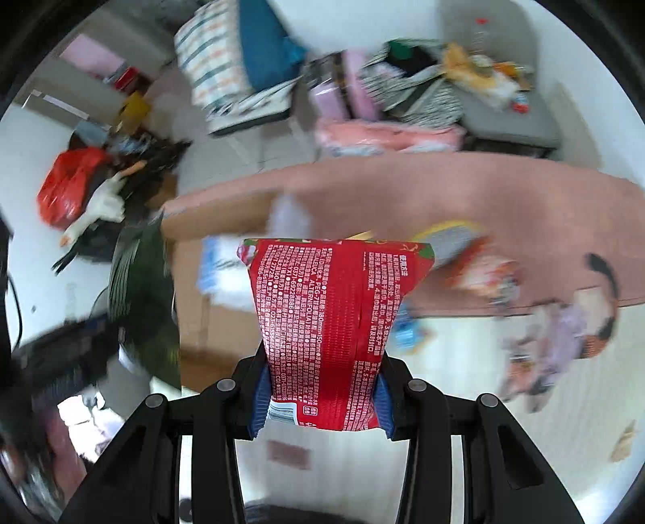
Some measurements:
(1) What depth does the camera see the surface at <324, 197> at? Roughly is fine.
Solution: 14 inches.
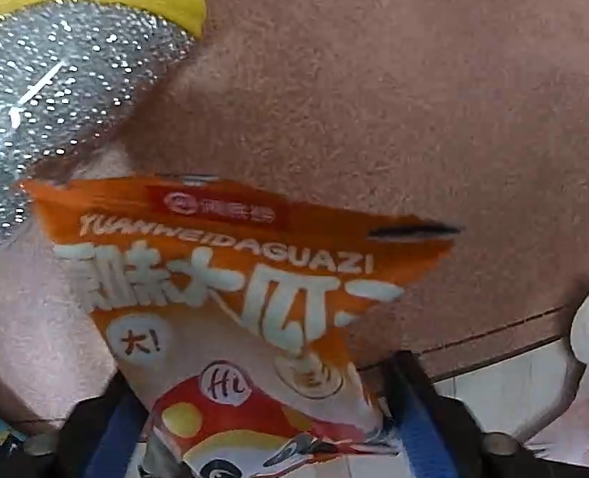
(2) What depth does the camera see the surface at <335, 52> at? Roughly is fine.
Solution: 4 inches.
